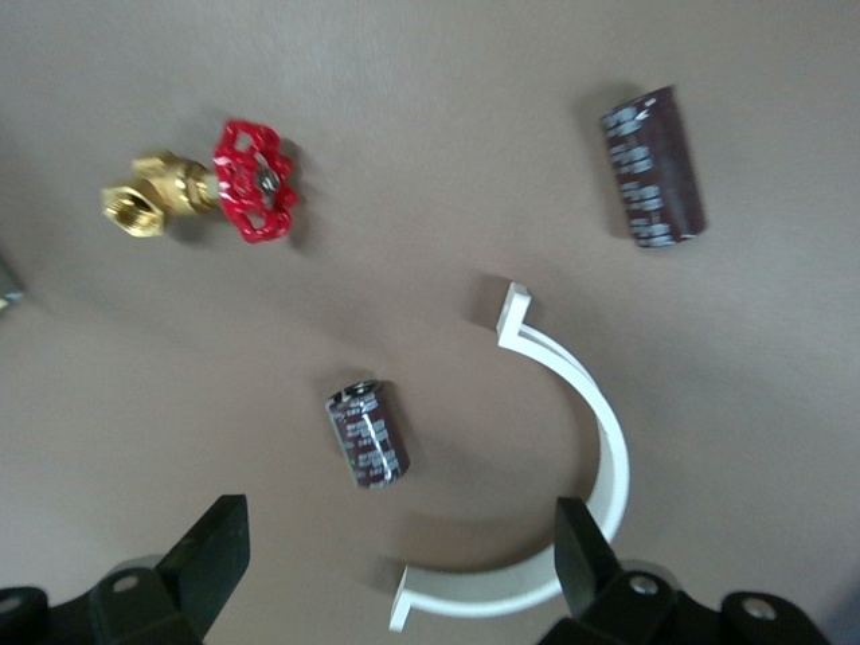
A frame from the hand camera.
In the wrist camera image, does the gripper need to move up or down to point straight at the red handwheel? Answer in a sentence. Move the hand up.
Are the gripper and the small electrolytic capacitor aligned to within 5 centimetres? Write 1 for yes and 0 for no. 1
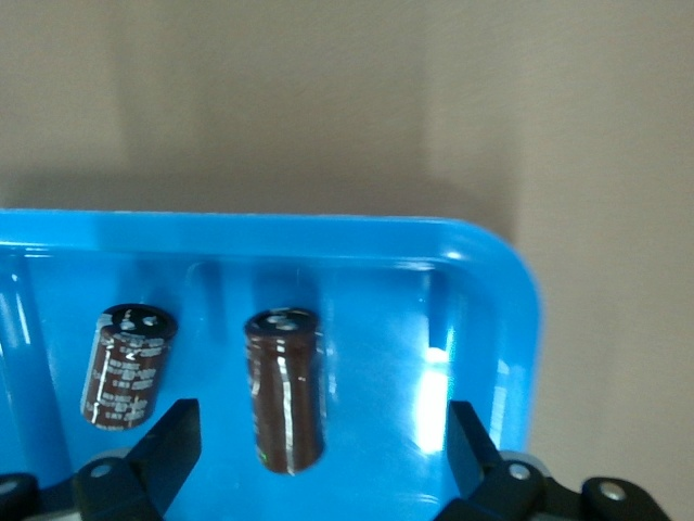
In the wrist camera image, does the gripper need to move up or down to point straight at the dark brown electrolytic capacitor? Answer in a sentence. Move the hand up.
